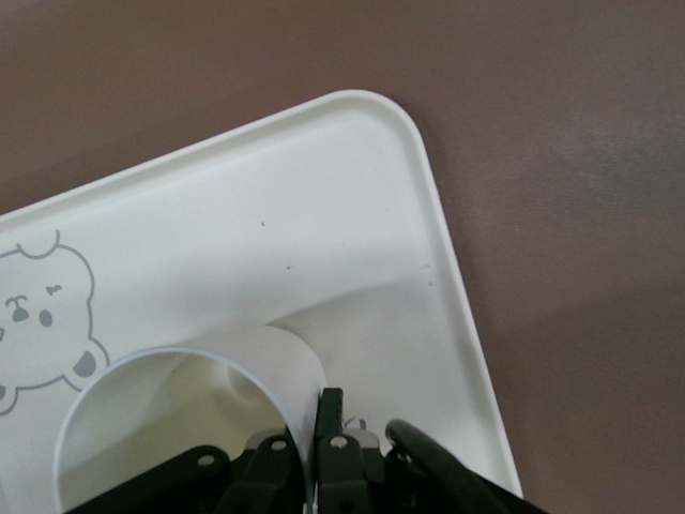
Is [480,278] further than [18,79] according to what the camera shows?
No

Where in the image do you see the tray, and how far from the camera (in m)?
[269, 236], 0.202 m

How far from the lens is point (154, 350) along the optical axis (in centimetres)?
12.6

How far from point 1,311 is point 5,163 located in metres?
0.083

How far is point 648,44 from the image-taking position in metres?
0.173

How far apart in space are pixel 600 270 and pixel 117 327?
0.239m

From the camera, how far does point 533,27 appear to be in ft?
0.590

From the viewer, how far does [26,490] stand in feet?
0.772

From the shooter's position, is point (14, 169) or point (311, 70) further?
point (14, 169)

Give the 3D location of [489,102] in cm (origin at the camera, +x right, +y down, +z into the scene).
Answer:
(6.5, -7.0, 18.5)

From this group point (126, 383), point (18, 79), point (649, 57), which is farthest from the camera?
point (18, 79)

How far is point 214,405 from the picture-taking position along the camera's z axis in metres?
0.194

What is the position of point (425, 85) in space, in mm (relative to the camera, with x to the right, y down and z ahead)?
(37, -79, 189)

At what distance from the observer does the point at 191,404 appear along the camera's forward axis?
18.4cm

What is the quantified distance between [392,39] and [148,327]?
188 mm

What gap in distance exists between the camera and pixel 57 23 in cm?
21.7

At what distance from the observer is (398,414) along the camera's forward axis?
196mm

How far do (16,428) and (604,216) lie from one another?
1.067 feet
